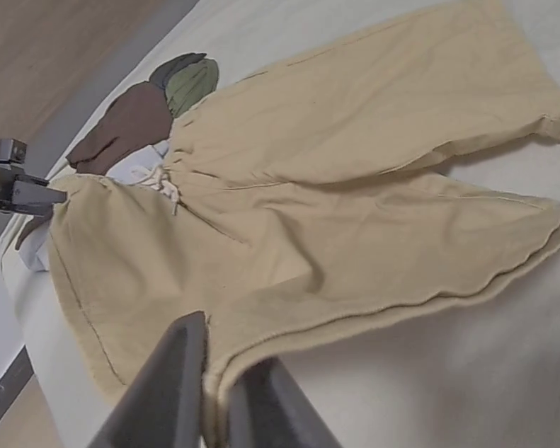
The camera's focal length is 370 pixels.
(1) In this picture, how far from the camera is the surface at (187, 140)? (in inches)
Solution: 18.6 inches
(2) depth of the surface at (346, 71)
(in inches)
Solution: 15.5 inches
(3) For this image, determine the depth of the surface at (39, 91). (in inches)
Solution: 33.3 inches
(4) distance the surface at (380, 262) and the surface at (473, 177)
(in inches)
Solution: 3.7 inches
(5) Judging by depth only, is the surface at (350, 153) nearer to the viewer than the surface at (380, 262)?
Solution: no
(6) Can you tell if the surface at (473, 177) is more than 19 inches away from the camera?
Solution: no
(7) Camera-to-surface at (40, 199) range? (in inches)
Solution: 14.6 inches
